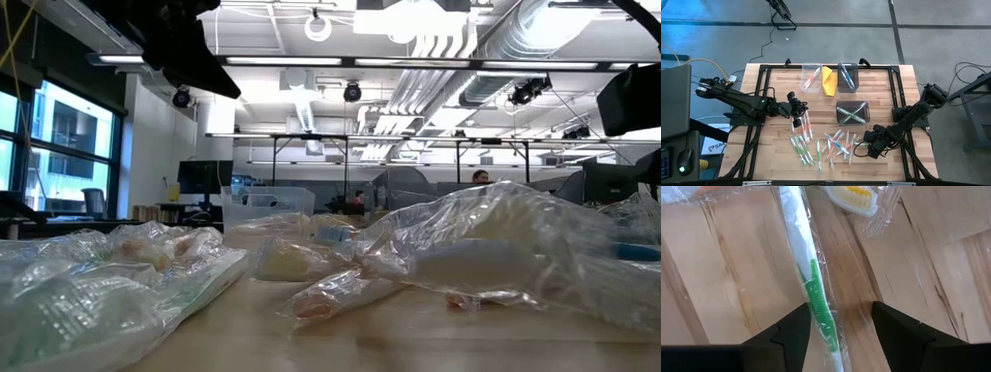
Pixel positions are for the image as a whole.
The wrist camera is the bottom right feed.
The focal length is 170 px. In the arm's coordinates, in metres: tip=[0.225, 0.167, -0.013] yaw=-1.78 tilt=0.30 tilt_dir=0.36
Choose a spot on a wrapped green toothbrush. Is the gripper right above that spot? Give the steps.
Wrapped green toothbrush: pixel (815, 294)
Where the gripper would land: (845, 307)
Offset right in the image ≈ -0.017 m
Offset up in the image ≈ 0.011 m
Image right, in the arm's axes = (cos(yaw), sin(yaw)) = (cos(-1.78), sin(-1.78)) = (-0.208, -0.978)
Image up, in the arm's axes = (-sin(yaw), cos(yaw)) = (0.978, -0.208)
Move = offset right × image right + offset up × image up = -0.017 × (-0.208, -0.978) + 0.011 × (0.978, -0.208) = (0.014, 0.014) m
New position = tip + move = (0.225, 0.167) + (0.014, 0.014) = (0.239, 0.181) m
Length of the move = √(0.014² + 0.014²) = 0.01980 m
Lined up (within 0.02 m)? 0.01980 < 0.02, so yes
